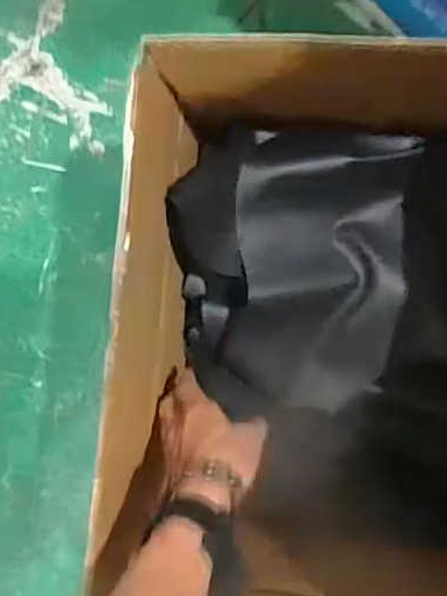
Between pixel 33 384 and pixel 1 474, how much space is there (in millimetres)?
116

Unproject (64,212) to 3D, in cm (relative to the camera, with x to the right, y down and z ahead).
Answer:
(-18.6, -10.1, 76.5)

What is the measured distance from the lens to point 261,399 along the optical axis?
2.098 feet

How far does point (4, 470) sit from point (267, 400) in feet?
1.19

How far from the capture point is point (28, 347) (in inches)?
30.75

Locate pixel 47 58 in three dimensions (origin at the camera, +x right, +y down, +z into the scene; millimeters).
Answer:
(-201, -274, 737)

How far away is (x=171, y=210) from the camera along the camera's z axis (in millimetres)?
523

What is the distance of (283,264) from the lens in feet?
2.08

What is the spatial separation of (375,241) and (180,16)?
396mm

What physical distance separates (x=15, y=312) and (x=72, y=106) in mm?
250

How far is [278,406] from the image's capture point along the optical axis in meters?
0.63

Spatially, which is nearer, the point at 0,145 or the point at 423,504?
the point at 423,504

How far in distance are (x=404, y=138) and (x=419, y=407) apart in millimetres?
258

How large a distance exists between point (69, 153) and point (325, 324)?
1.186ft

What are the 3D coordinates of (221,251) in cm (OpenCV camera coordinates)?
(-0.2, -4.3, 58.7)

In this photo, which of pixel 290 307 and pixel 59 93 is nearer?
pixel 290 307

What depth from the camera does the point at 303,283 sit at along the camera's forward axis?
62.4 cm

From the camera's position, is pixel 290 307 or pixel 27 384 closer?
pixel 290 307

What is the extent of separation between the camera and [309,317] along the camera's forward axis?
2.042 ft

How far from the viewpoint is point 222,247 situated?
0.59 meters

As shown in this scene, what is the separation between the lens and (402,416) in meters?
0.62
